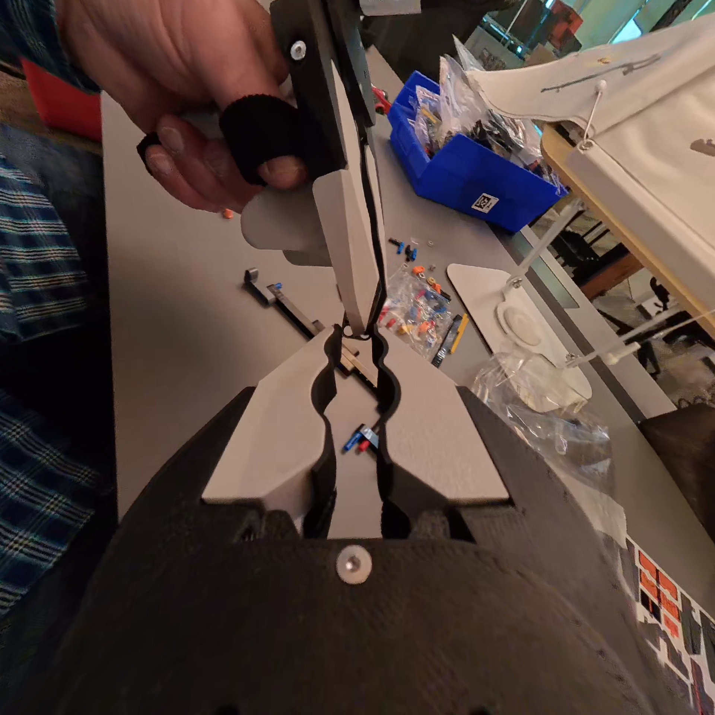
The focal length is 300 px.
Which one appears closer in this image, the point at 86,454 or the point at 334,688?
the point at 334,688

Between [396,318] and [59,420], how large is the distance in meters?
0.274

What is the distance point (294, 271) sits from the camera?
28.7cm

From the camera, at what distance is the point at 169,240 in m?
0.244

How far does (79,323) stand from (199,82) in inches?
8.42

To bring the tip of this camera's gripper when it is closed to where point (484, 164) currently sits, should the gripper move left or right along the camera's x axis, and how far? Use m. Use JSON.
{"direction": "right", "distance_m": 0.197}

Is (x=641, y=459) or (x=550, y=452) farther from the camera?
(x=641, y=459)

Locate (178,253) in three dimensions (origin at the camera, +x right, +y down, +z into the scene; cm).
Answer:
(-14.4, -8.4, 24.2)

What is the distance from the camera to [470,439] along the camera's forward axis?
0.253 ft

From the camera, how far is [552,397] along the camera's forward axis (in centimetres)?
35.4

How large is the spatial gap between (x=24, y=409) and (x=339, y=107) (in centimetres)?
24.1

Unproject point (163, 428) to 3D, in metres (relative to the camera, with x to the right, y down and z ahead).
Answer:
(-0.113, 0.041, 0.174)

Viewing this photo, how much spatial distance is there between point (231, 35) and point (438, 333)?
271 mm

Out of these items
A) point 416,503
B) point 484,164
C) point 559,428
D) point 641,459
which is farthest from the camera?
point 484,164

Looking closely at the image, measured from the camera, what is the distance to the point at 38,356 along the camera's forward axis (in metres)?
0.206

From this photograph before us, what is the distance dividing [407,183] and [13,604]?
0.615m

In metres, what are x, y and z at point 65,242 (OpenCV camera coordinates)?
(-0.235, -0.092, 0.242)

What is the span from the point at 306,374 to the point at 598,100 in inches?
16.17

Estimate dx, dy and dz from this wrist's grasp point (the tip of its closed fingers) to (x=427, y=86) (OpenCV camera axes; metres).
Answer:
(0.124, -0.469, 0.384)

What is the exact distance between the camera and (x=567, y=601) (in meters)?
0.049

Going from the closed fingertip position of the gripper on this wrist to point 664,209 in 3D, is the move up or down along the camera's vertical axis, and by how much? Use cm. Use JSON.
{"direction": "up", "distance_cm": 11.1}

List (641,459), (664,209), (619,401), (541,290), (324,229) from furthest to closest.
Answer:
(541,290) > (619,401) > (641,459) > (664,209) > (324,229)

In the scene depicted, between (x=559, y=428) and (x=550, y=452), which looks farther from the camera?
(x=559, y=428)

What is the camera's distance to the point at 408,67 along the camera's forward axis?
104.6 cm

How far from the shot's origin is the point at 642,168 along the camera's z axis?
0.902ft

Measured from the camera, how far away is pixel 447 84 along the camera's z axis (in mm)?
484

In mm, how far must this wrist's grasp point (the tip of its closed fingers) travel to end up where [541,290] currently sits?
501
